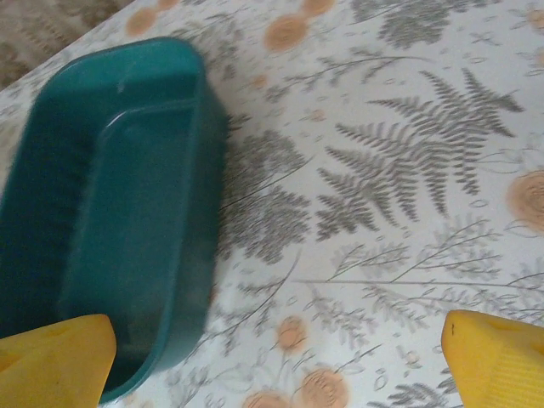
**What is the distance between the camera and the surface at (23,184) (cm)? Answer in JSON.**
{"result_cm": 25.7}

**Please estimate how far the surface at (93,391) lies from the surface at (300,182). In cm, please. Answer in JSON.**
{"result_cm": 18.6}

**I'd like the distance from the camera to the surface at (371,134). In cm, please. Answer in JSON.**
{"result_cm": 24.1}

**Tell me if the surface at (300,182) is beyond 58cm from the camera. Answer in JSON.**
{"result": false}

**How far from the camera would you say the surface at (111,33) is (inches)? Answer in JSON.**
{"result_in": 14.9}

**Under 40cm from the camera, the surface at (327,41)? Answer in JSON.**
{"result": true}

